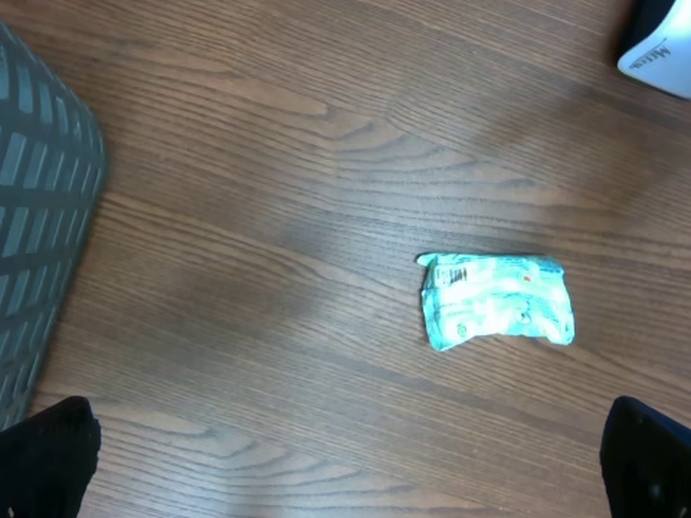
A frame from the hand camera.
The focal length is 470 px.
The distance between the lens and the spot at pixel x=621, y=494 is 9.0 cm.
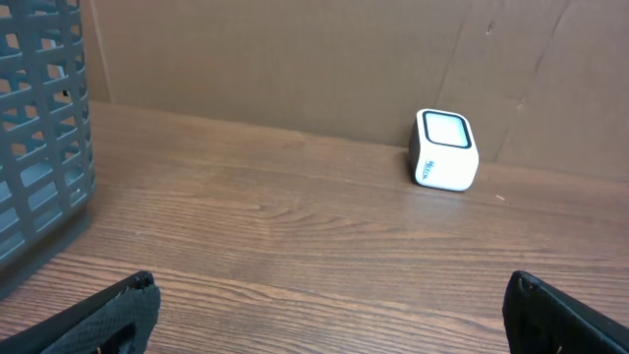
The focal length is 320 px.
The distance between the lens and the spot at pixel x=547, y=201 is 51.1 cm.
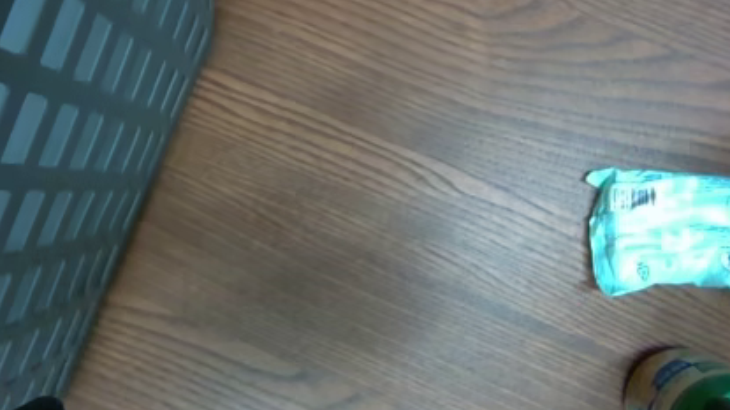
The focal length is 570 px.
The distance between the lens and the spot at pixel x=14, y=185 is 20.3 cm.
